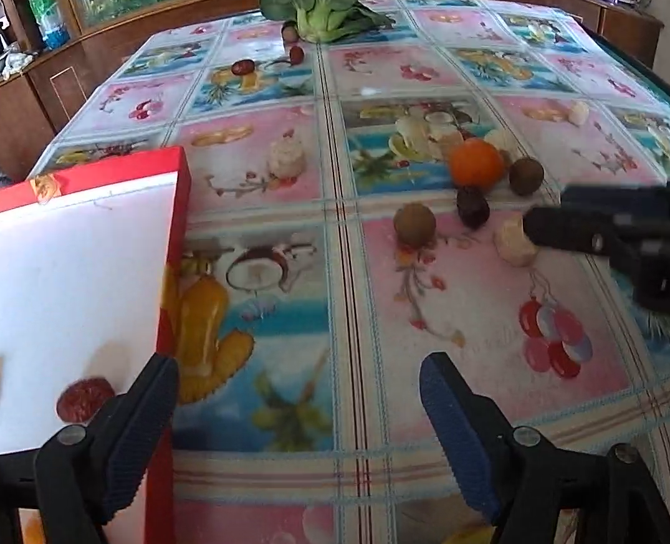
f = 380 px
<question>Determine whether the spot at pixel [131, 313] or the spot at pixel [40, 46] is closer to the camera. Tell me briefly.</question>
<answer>The spot at pixel [131, 313], I think.</answer>
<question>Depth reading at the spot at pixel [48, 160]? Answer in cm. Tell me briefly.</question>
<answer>About 29.2 cm from the camera.</answer>
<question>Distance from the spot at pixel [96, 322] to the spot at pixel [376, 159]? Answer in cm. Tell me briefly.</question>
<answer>Just about 20.7 cm.</answer>
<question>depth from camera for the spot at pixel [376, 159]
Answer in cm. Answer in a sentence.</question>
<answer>It's 25.9 cm away.</answer>
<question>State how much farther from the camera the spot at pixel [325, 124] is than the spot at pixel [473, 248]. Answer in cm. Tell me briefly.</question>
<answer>8.9 cm behind.</answer>
